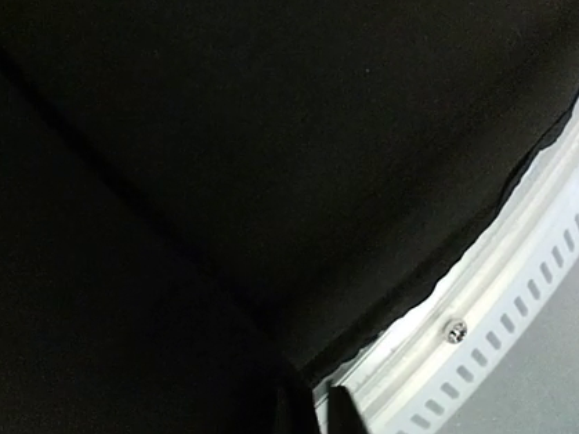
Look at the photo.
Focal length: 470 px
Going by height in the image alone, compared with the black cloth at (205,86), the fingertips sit lower.
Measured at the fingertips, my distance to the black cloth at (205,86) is 83 millimetres.
